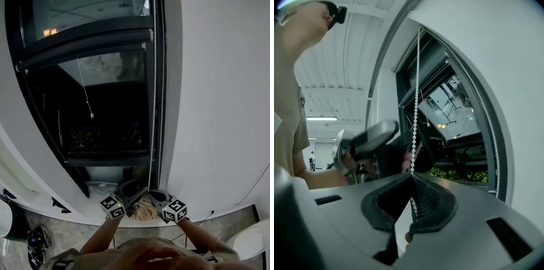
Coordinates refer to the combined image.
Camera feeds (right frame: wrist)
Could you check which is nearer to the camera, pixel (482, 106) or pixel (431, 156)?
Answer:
Between pixel (482, 106) and pixel (431, 156), the lens is nearest to pixel (482, 106).
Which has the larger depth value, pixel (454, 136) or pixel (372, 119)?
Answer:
Out of pixel (454, 136) and pixel (372, 119), the one further from the camera is pixel (372, 119).
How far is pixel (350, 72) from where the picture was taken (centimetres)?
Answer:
Pixel (350, 72) is at a depth of 114 cm.
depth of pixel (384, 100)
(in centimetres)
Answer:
As far as I can tell, pixel (384, 100) is 88 cm from the camera.
